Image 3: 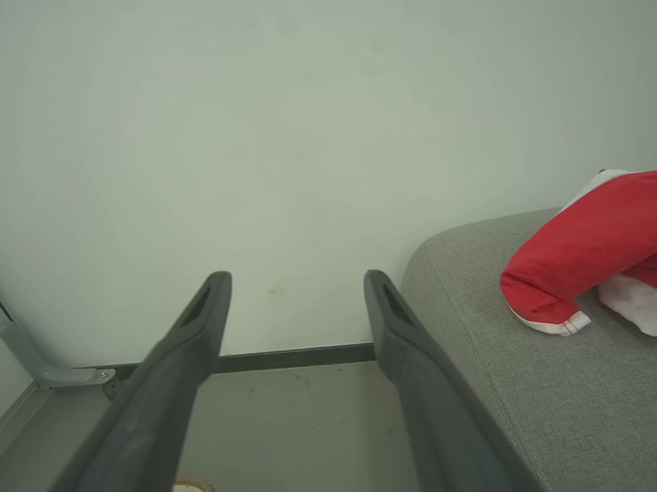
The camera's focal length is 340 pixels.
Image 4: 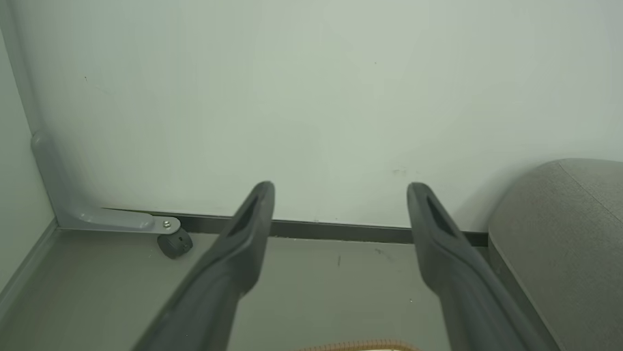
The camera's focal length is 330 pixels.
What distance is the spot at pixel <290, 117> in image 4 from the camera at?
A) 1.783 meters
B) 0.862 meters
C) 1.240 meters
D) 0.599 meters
D)
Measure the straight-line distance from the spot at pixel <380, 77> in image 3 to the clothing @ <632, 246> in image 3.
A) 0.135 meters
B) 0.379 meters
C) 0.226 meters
B)
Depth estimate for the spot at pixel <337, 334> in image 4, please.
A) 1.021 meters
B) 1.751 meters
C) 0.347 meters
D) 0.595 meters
D)
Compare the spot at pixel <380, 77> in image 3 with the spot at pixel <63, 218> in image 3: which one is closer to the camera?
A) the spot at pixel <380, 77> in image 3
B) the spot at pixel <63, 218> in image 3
A)
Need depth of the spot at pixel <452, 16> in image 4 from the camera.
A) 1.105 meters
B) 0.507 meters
B)
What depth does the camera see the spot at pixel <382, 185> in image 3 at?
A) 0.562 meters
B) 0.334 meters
A)
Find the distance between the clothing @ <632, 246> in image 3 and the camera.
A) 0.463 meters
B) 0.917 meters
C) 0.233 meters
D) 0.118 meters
C)
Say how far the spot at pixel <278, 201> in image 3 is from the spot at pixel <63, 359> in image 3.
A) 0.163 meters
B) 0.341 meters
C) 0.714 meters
C)
